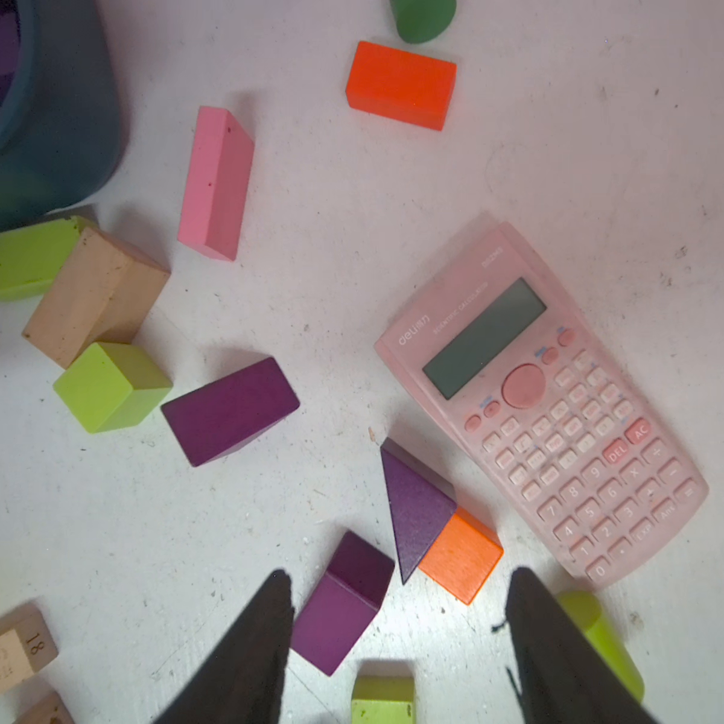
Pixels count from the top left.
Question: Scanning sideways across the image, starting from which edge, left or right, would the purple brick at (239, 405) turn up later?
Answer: right

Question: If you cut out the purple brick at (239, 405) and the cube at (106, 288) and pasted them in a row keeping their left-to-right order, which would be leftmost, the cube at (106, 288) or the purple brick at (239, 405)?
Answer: the cube

